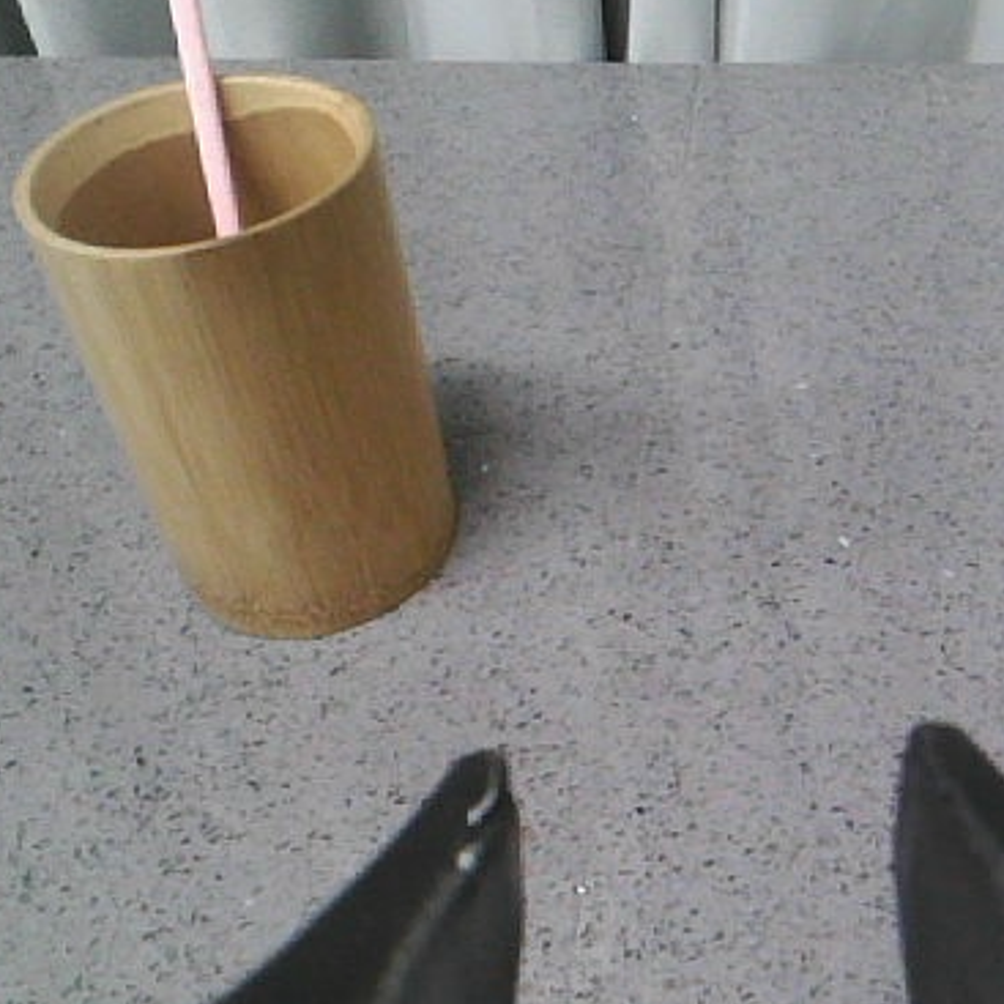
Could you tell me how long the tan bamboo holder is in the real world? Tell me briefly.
Around 146 mm long.

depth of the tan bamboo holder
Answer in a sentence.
I'd estimate 305 mm.

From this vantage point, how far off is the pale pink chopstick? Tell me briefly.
About 333 mm.

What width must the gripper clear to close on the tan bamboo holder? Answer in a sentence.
I'd put it at 77 mm.

